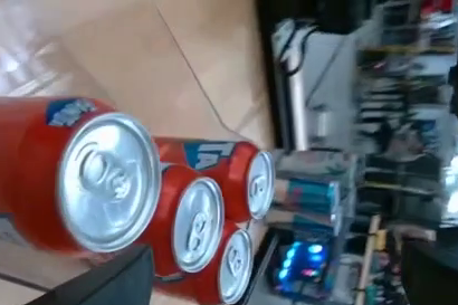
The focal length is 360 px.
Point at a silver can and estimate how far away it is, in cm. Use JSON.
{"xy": [110, 167], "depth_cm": 14.7}
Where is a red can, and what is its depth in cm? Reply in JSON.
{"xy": [203, 285], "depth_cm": 25.1}
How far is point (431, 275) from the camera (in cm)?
9.0
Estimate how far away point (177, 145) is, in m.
0.315
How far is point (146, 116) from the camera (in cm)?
36.9
